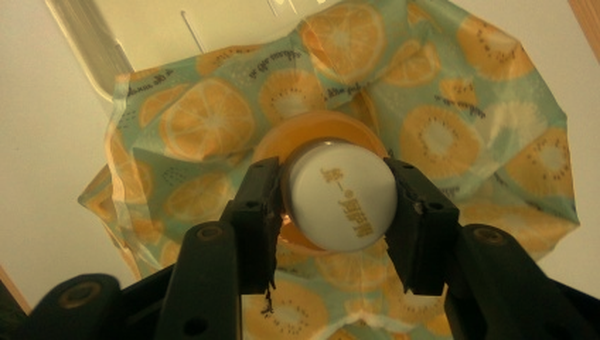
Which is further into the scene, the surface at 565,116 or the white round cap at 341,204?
The surface at 565,116 is further away.
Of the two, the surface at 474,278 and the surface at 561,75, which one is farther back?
Probably the surface at 561,75.
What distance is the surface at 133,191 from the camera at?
18.6 centimeters or so.
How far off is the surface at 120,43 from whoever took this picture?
I'd say 22.9 centimeters.
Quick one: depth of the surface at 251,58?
It's roughly 17.0 centimeters from the lens.
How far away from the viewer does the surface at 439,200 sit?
It's 7.9 centimeters away.
